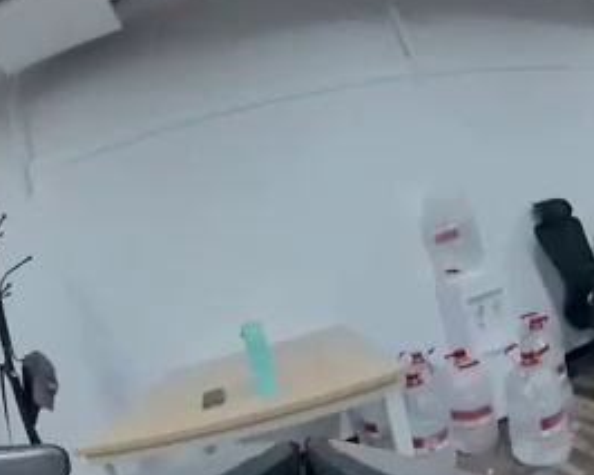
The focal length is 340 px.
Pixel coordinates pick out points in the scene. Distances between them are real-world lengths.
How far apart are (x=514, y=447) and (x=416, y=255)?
1281 mm

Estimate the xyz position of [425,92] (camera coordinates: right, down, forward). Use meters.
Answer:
(0.952, -1.097, 2.409)

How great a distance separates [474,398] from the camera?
1.554m

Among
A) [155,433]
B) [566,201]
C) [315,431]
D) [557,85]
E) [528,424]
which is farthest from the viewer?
[557,85]

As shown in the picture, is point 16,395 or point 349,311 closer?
point 16,395

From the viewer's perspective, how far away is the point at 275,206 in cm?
218.0

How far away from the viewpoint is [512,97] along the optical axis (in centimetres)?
249.0

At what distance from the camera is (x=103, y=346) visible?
78.22 inches

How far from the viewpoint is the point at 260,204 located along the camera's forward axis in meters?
2.176

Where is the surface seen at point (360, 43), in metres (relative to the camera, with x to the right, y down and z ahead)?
(0.480, -1.486, 2.442)

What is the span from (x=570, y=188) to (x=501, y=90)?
0.984m

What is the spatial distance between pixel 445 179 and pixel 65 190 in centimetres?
264.4

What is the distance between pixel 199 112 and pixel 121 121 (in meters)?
0.560

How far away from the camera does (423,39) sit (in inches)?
98.73

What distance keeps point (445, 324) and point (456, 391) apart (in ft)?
1.823

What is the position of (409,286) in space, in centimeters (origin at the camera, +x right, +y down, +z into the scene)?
(73.8, 31.3, 215.4)

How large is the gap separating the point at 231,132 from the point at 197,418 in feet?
5.916

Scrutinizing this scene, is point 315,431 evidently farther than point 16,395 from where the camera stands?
Yes

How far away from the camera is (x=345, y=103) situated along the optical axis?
233.2 cm

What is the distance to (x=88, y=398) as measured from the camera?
6.306 feet

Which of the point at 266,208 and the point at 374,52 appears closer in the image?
the point at 266,208

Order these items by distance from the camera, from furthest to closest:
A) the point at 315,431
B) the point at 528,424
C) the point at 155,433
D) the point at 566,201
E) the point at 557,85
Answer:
the point at 557,85
the point at 566,201
the point at 315,431
the point at 528,424
the point at 155,433

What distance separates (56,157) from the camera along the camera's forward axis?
2.147 metres
